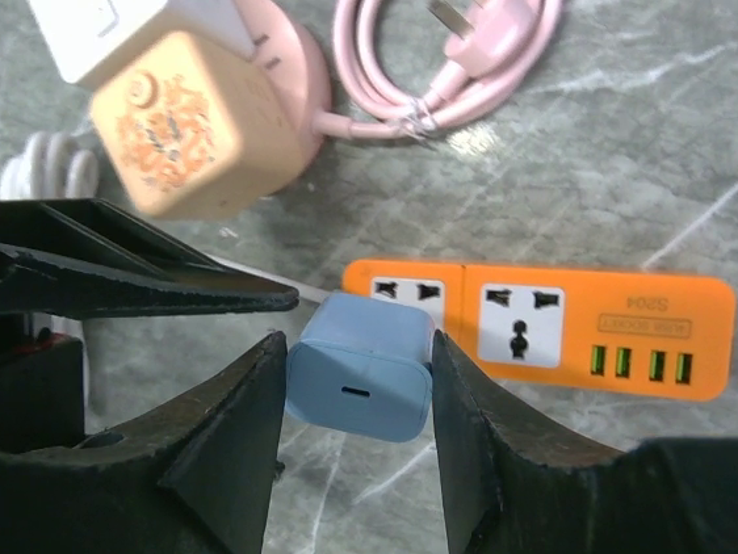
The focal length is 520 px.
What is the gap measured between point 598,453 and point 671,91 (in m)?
0.206

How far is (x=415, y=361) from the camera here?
14.0 cm

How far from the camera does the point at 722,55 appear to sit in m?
0.209

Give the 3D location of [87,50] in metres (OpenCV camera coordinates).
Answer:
(-0.110, -0.088, 0.202)

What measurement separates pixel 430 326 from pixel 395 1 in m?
0.173

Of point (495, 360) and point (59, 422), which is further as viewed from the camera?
point (495, 360)

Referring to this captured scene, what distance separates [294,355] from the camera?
0.477ft

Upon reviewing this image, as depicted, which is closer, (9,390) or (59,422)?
(9,390)

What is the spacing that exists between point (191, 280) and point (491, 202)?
0.150 metres

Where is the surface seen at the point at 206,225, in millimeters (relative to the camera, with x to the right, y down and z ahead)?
(-93, -30, 296)

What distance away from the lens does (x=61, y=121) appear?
1.063 ft

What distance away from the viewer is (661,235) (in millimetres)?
223

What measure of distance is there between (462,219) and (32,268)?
181 millimetres

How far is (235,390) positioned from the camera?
0.331 feet

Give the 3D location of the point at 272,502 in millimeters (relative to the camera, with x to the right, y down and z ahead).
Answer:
(-56, 132, 300)

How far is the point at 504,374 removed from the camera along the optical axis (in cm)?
22.1

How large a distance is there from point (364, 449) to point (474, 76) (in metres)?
0.194

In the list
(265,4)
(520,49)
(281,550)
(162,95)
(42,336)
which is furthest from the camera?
(281,550)

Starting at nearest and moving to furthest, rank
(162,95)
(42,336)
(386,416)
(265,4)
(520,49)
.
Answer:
(386,416) → (42,336) → (162,95) → (520,49) → (265,4)

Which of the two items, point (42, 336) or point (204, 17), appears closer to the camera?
point (42, 336)

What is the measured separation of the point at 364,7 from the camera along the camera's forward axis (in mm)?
245

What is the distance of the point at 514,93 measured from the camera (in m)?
0.237

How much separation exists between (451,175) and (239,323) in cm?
14.4
